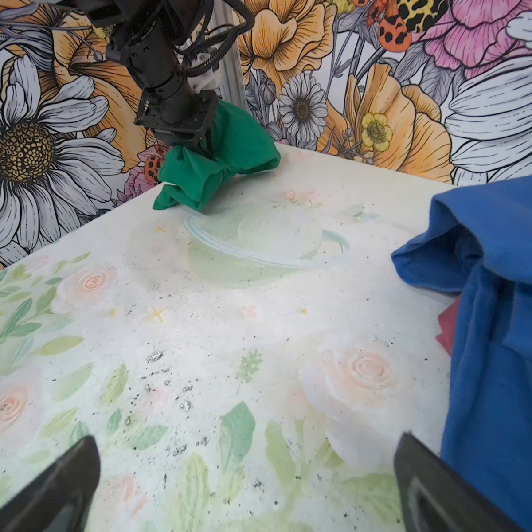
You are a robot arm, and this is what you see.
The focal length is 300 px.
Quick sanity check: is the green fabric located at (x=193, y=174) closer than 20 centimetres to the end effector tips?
no

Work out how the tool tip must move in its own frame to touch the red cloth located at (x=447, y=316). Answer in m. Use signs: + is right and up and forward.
(0.181, -0.058, 0.157)

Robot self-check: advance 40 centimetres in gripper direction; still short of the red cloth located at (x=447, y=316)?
no

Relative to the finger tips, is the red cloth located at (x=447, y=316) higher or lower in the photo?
higher

